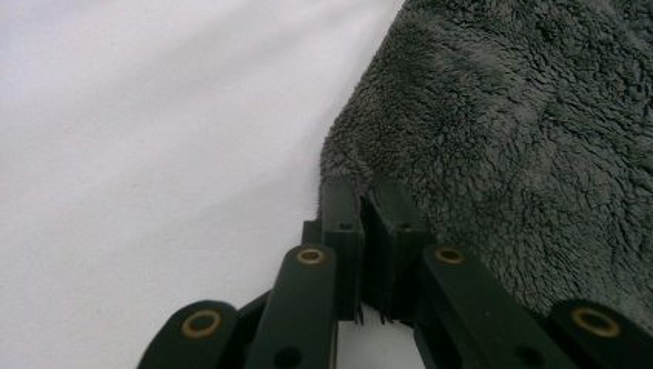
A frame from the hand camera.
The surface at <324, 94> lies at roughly 5.5 inches from the camera.
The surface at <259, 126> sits 5.2 inches from the camera.
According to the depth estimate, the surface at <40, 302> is 4.1 inches from the camera.
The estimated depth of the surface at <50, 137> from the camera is 4.8 inches.
